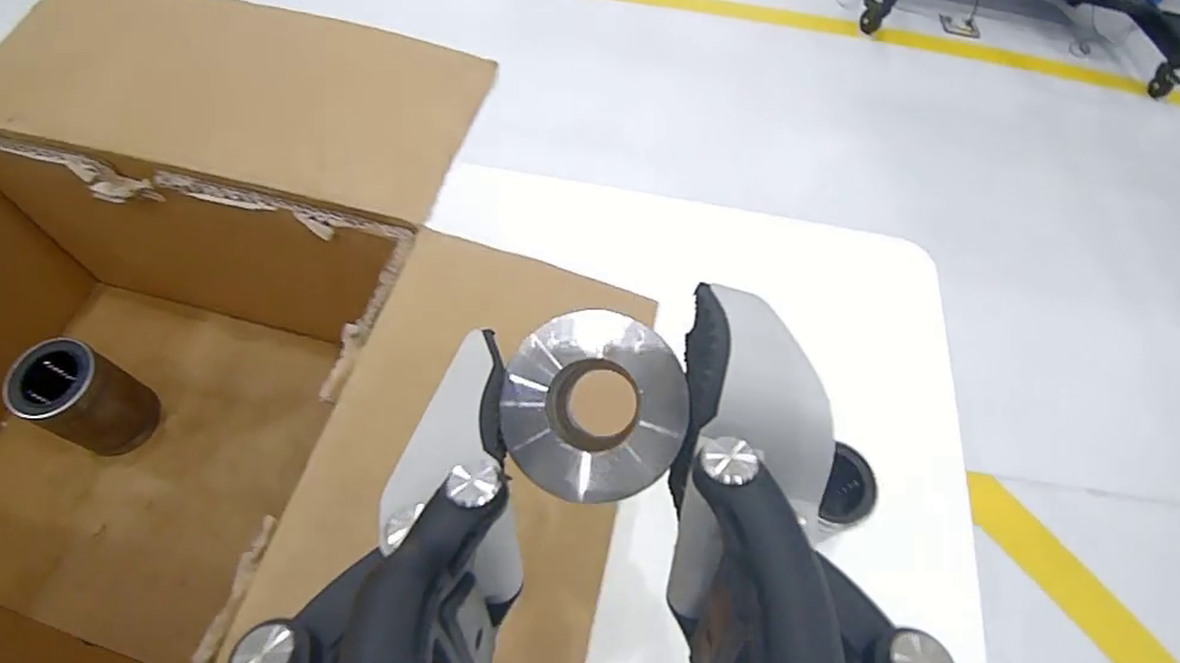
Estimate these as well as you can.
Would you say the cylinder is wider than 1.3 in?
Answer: Yes
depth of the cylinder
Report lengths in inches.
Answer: 12 in
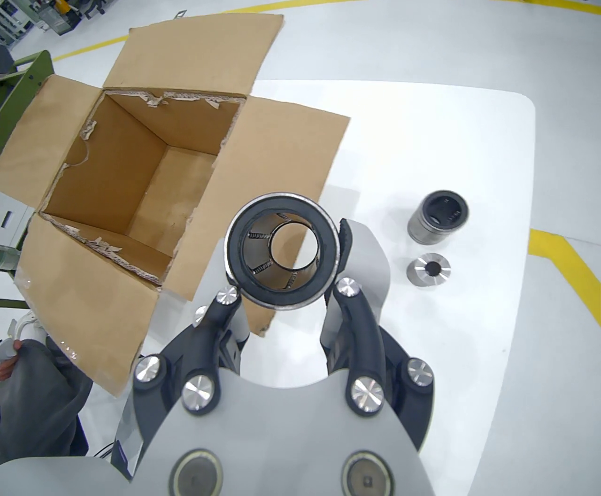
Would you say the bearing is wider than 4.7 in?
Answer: No
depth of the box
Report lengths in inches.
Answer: 17 in
